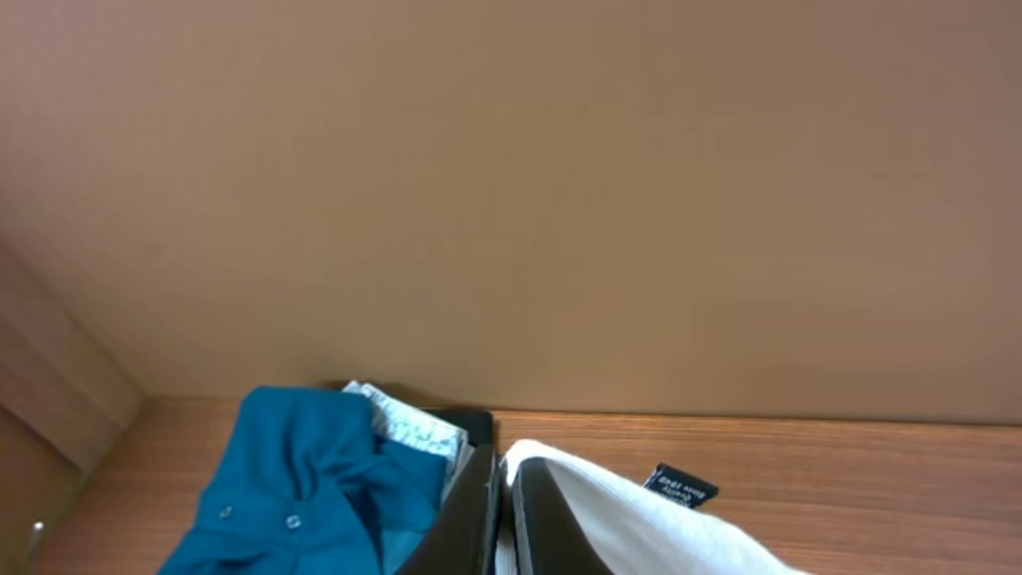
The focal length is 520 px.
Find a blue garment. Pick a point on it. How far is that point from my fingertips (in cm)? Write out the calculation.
Where the fingertips would meet: pixel (505, 472), depth ≈ 9.5 cm
Blue garment: pixel (321, 495), depth ≈ 44.7 cm
Forward = object depth - fingertip depth = 44.7 - 9.5 = 35.2 cm
Right of the fingertips ≈ -16.3 cm
Down from the fingertips ≈ 14.6 cm
Straight-line distance = √(forward² + right² + down²) = √(35.2² + (-16.3)² + 14.6²) = 41.4 cm
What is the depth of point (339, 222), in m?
0.456
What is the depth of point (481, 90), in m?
0.357
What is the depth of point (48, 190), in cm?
47.8
